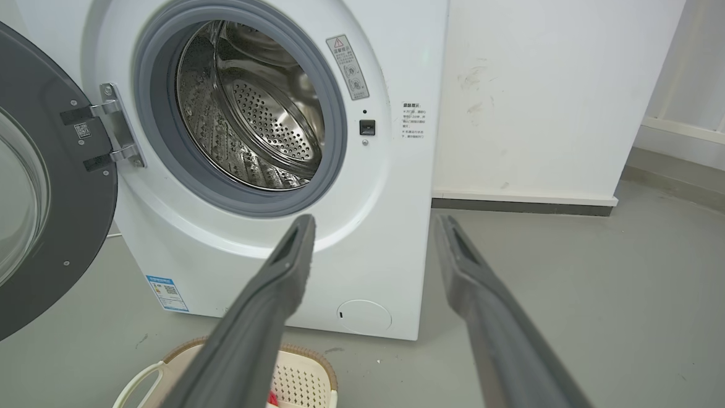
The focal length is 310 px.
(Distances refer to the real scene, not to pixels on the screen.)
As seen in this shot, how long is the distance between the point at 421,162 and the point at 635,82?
2.721 ft

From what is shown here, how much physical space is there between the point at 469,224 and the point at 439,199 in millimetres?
144

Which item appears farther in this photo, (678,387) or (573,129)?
(573,129)

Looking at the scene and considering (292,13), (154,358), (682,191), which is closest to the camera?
(292,13)

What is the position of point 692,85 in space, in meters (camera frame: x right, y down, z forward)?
(1.232, -0.443, 1.056)

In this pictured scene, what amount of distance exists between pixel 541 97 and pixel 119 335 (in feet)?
4.203

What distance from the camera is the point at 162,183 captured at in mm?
557

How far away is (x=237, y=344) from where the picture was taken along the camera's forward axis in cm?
6.7

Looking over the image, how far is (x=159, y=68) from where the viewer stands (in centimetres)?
46.8

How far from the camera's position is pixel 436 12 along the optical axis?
1.100ft

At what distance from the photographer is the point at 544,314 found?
71.8 centimetres

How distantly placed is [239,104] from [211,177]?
34.4 centimetres

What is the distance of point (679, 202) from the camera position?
107.8 centimetres

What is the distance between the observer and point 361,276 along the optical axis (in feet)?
1.848

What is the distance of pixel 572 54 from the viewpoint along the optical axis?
2.641 feet

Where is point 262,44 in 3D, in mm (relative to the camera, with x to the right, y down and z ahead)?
(-245, -387, 742)

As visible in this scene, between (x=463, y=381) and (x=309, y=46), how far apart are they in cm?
65.2

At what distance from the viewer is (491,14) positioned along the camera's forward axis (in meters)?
0.793

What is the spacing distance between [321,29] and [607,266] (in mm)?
955

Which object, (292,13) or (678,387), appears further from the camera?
(678,387)

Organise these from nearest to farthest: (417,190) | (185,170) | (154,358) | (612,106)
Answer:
(417,190), (185,170), (154,358), (612,106)

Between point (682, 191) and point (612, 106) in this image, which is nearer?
point (612, 106)

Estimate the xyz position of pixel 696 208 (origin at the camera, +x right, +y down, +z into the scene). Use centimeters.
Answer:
(123.0, 1.5, 104.7)
